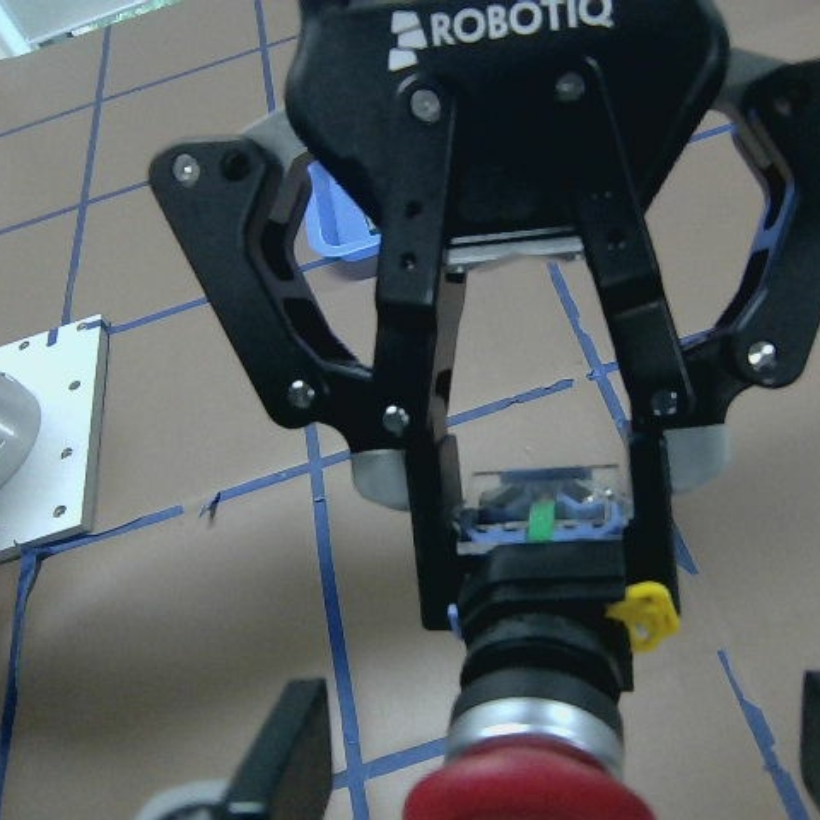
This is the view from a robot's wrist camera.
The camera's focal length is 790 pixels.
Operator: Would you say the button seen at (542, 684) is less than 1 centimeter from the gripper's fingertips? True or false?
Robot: False
